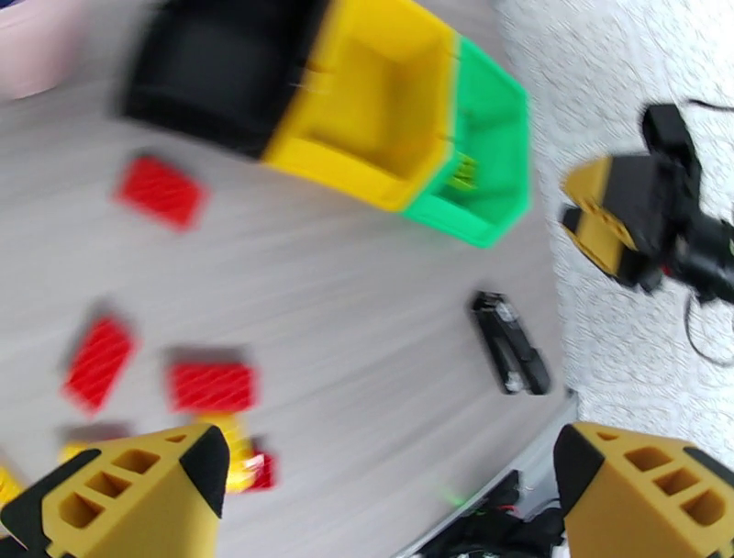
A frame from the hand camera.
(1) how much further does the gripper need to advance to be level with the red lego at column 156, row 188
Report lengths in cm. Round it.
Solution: Looks like 16 cm.
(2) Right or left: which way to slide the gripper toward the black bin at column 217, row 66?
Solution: Left, as far as I can tell.
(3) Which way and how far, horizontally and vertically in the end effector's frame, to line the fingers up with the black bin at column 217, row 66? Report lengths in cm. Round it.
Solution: Move 13 cm left and 11 cm up.
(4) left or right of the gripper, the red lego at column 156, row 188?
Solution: I'm going with left.
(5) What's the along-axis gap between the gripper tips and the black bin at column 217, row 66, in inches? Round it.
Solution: That'd be 10 in.
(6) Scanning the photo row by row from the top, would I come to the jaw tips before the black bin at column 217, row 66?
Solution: No.
